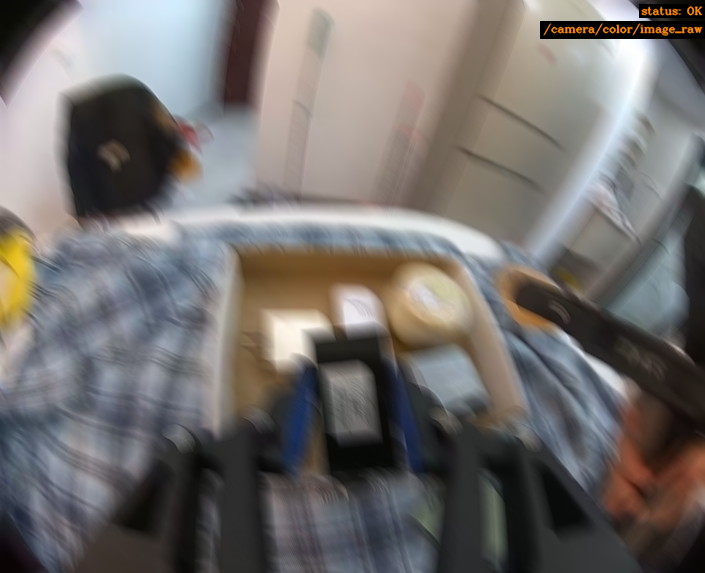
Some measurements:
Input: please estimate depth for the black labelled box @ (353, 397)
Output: 4.3 inches.
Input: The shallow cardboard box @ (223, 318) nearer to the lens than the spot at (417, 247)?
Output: Yes.
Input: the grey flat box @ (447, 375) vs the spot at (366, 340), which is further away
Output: The grey flat box @ (447, 375).
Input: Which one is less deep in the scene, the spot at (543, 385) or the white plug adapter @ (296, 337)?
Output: The white plug adapter @ (296, 337).
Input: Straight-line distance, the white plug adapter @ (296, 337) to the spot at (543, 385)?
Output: 10.7 inches.
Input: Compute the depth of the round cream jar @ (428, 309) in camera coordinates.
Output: 8.6 inches.
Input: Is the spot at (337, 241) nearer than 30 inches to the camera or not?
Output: Yes.
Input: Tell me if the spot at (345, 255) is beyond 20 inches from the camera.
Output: No.
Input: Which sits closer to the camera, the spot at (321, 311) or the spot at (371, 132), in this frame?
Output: The spot at (321, 311).
